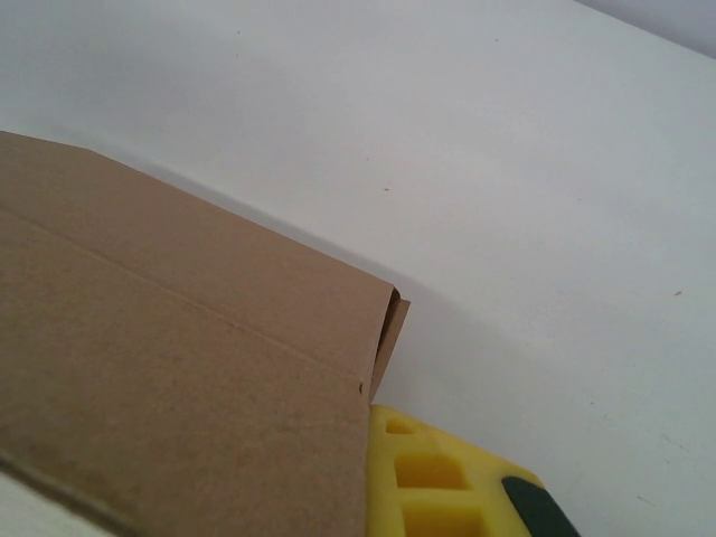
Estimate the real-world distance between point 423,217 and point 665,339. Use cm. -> 14.5 centimeters
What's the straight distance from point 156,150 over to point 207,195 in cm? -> 4.2 centimeters
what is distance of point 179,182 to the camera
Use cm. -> 23.2 centimeters
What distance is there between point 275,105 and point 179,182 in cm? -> 8.1 centimeters
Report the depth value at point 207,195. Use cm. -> 23.1 centimeters
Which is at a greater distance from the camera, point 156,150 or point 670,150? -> point 670,150
